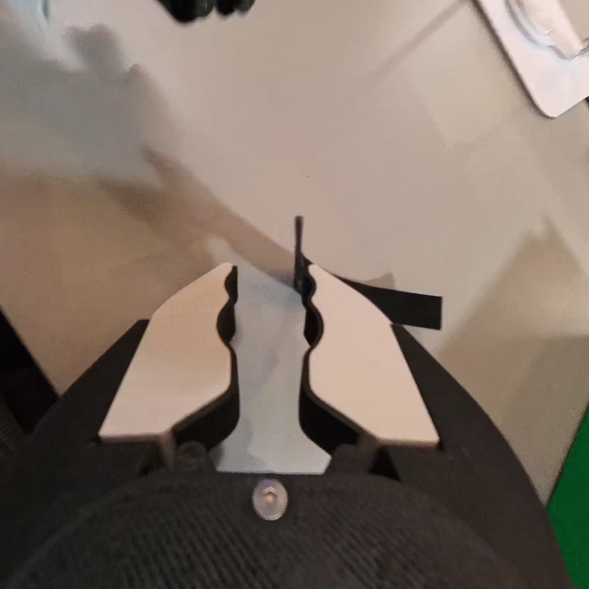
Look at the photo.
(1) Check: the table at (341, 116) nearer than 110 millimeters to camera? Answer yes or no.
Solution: No
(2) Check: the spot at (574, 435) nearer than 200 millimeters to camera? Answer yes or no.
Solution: No
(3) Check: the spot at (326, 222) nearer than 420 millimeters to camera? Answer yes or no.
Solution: Yes
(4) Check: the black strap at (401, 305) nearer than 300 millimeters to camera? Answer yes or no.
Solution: Yes
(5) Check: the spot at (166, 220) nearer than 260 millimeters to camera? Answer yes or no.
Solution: Yes
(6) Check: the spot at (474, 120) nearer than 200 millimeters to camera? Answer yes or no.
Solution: No
